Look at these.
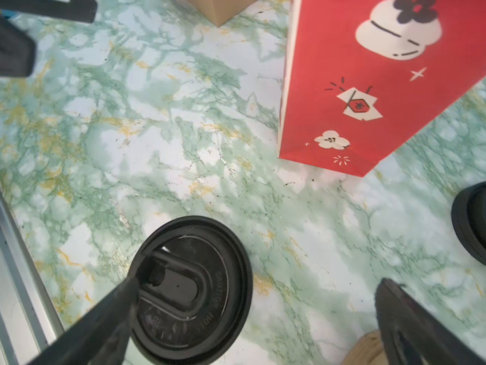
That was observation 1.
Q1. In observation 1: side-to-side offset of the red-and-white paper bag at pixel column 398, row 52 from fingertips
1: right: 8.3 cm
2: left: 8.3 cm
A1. 1

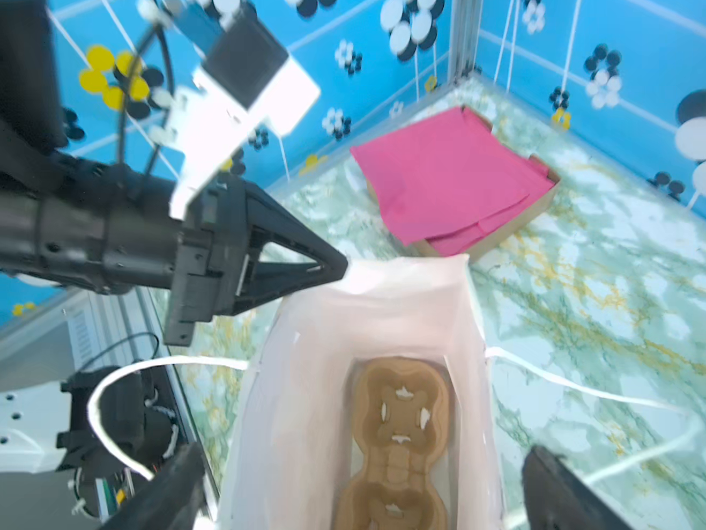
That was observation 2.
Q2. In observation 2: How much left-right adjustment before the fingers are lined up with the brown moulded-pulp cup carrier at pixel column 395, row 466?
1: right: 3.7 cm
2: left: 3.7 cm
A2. 1

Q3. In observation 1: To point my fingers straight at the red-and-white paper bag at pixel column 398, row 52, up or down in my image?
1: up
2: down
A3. 1

